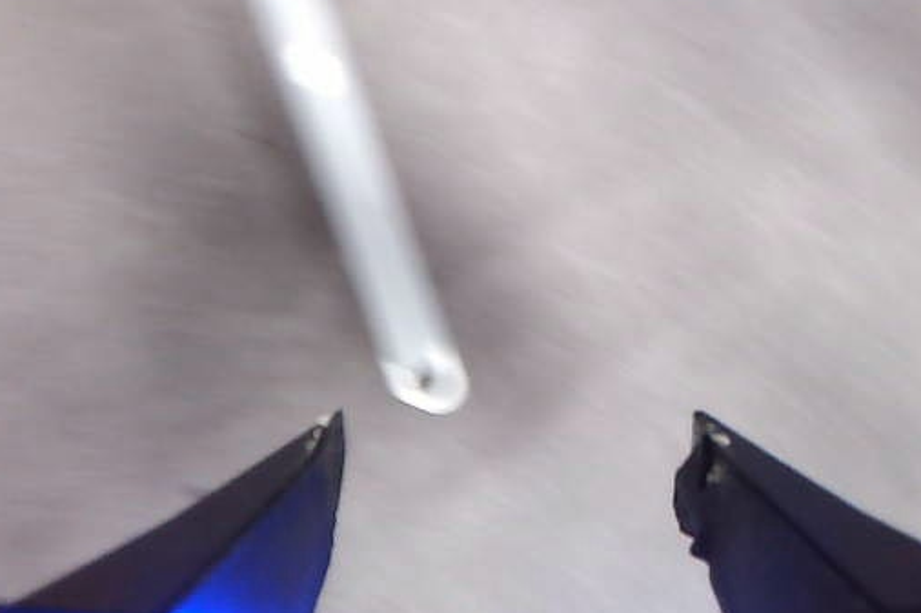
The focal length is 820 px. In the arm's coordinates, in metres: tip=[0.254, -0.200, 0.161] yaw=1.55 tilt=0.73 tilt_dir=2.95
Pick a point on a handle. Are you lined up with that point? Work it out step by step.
Handle: pixel (303, 33)
Going straight down, the gripper lands at: (449, 534)
Error right in the image: about -0.056 m
Error up in the image: about 0.163 m
Image right, in the arm's axes = (cos(yaw), sin(yaw)) = (cos(1.55), sin(1.55)) = (0.021, 1.000)
Image up, in the arm's axes = (-sin(yaw), cos(yaw)) = (-1.000, 0.021)
Move = error right * image right + error up * image up = -0.056 * (0.021, 1.000) + 0.163 * (-1.000, 0.021) = (-0.164, -0.053) m
New position = tip + move = (0.254, -0.200) + (-0.164, -0.053) = (0.090, -0.253) m
Distance to move = sqrt((-0.164)^2 + (-0.053)^2) = 0.172 m
Lined up (within 0.02 m)? 0.172 >= 0.02, so no
